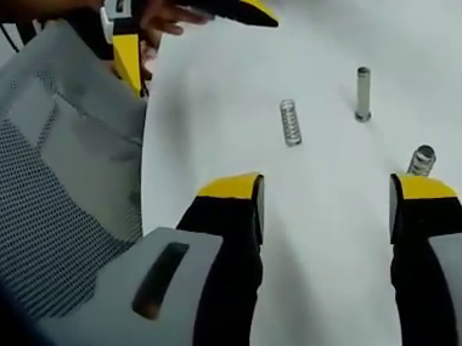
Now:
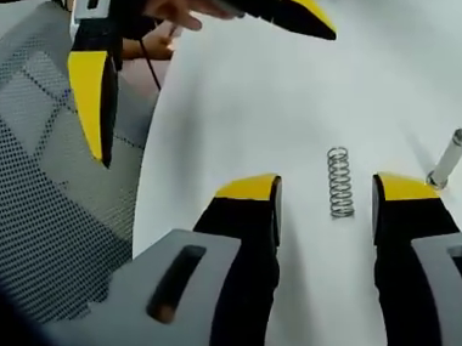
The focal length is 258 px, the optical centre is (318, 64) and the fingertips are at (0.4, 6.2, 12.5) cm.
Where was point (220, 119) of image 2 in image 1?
[204, 112]
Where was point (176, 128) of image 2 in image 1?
[167, 123]
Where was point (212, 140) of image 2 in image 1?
[198, 132]
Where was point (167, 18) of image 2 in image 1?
[156, 28]
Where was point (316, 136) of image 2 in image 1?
[282, 124]
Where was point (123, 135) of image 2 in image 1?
[118, 134]
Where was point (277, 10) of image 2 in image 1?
[238, 13]
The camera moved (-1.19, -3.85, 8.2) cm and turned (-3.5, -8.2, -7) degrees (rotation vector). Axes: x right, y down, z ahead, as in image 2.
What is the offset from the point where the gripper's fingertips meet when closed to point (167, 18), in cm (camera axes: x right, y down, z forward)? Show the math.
In image 1: (156, 28)
Lens distortion: too large to triangulate
Depth ≈ 20.0 cm
Right of the camera ≈ -13.5 cm
Down from the camera ≈ -4.1 cm
From the fingertips = (right, down, depth) − fingertips = (-13.5, -4.1, 20.0) − (0.4, 6.2, 12.5) = (-13.9, -10.3, 7.5) cm
Between the fingers? no
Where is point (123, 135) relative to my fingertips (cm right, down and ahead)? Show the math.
In image 1: (118, 134)
Lens distortion: too large to triangulate
Depth ≈ 19.2 cm
Right of the camera ≈ -19.1 cm
Down from the camera ≈ 7.0 cm
From the fingertips = (right, down, depth) − fingertips = (-19.1, 7.0, 19.2) − (0.4, 6.2, 12.5) = (-19.5, 0.8, 6.7) cm
Between the fingers? no
